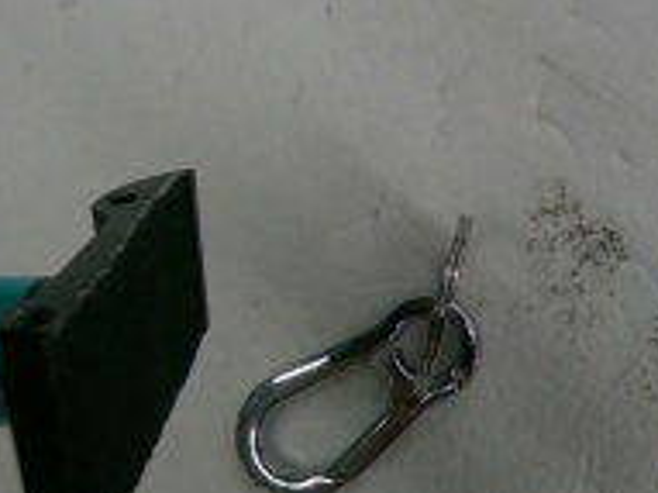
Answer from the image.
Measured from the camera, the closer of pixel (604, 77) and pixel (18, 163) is pixel (604, 77).
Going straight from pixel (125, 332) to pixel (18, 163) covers 8.8 cm.
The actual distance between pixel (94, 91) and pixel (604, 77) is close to 9.9 cm.
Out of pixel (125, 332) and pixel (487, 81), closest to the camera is pixel (125, 332).
